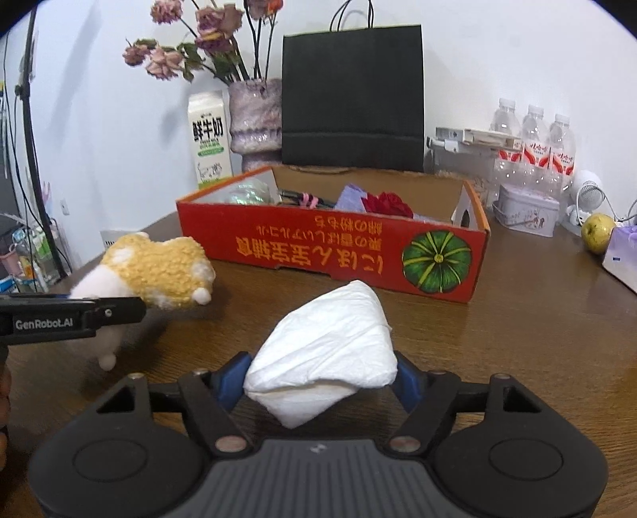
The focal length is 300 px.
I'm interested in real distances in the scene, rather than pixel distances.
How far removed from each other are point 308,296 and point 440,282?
0.117 meters

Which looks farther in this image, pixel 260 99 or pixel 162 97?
pixel 162 97

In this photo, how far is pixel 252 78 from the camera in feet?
1.435

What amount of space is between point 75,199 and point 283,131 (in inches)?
47.04

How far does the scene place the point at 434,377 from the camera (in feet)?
0.298

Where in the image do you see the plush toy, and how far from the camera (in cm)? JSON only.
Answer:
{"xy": [159, 270], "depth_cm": 19.0}

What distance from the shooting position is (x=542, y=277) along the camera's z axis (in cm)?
27.8

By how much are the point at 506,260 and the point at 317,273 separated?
236 mm

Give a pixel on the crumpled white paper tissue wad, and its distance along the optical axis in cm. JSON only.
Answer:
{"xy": [330, 351], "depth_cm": 12.4}

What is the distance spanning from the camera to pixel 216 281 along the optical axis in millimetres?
290

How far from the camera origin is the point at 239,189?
37.4cm

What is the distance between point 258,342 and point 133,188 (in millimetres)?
936

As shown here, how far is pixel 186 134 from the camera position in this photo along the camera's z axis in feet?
2.191

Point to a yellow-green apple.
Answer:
(597,233)

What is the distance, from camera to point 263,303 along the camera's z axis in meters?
0.255

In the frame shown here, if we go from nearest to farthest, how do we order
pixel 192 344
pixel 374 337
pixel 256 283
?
1. pixel 374 337
2. pixel 192 344
3. pixel 256 283

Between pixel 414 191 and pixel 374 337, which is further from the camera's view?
pixel 414 191

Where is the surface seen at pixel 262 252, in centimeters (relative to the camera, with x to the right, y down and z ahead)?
(-5.8, -3.6, 29.5)

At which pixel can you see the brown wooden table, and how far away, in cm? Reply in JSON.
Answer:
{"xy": [518, 339], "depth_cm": 19.9}

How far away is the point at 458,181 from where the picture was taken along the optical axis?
1.246 ft

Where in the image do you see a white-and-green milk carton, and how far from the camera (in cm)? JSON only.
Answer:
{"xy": [208, 143], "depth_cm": 49.1}

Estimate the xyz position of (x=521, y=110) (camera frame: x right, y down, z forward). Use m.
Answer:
(0.392, -0.342, 0.397)
